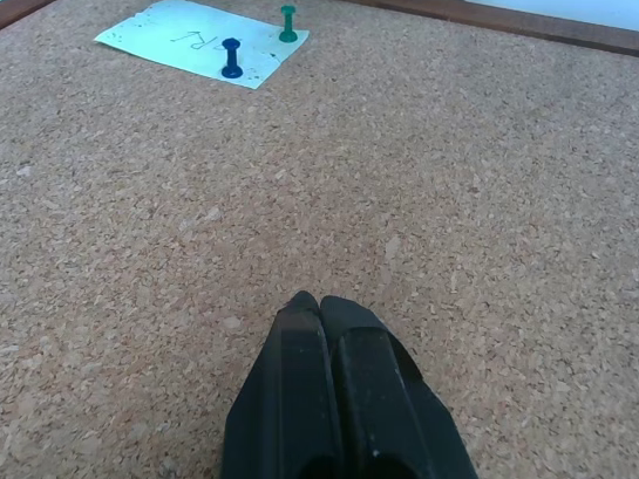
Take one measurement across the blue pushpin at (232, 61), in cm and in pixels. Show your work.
Real span ≈ 1.5 cm
Edge pixels: (232, 38), (232, 77)
Apparent span = 77 - 38 = 39 px
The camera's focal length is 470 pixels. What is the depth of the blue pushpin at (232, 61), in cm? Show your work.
Distance from the camera = focal length × real span / apparent span = 470 × 1.5 / 39 = 18.1 cm
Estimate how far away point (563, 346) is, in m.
0.11
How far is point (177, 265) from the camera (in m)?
0.12
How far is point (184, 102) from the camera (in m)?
0.17
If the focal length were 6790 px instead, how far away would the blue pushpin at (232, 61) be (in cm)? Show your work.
Distance from the camera = focal length × real span / apparent span = 6790 × 1.5 / 39 = 261.2 cm
